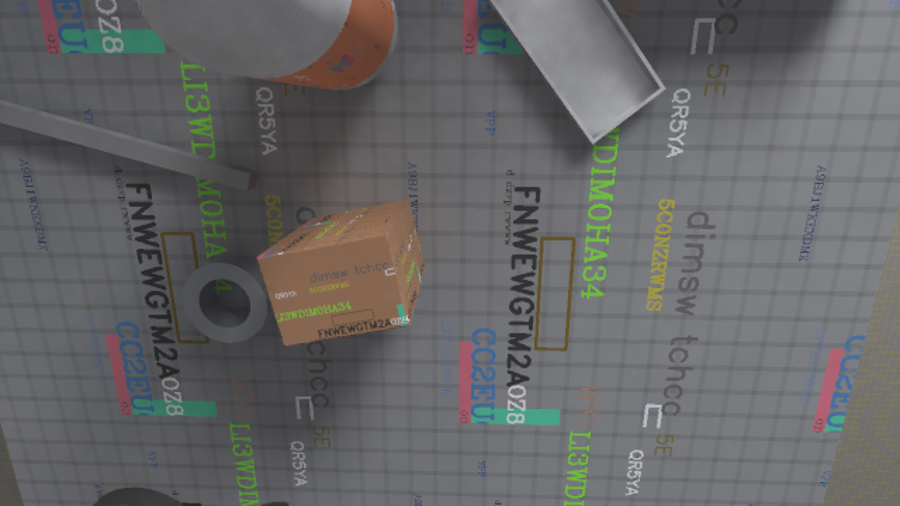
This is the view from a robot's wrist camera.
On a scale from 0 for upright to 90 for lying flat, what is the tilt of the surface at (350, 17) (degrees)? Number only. 0
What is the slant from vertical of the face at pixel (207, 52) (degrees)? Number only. 30
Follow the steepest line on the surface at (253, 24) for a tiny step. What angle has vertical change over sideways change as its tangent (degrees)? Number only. 60
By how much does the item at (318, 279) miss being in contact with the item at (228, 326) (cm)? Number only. 3.5
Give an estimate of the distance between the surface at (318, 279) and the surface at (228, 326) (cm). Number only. 12.1
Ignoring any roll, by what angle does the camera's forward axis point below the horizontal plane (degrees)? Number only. 74
